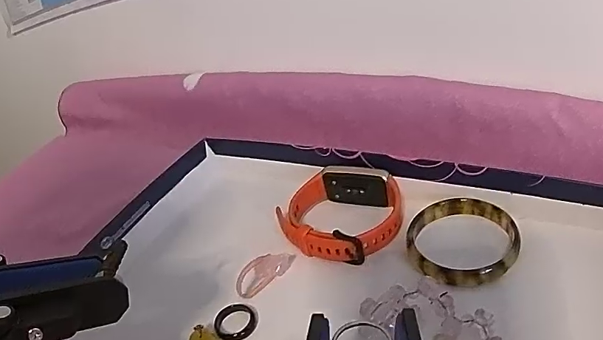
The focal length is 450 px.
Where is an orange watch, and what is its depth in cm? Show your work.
Position in the image: (346, 186)
Opposite edges: (299, 248), (393, 179)
Size in the image = sqrt((393 - 299)**2 + (248 - 179)**2) = 117 px
Real size ~ 6.8 cm
Distance from the camera = focal length * real size / size in the image = 450 * 6.8 / 117 = 26.2 cm
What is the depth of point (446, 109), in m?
0.313
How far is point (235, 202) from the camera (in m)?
0.302
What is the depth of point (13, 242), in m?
0.314
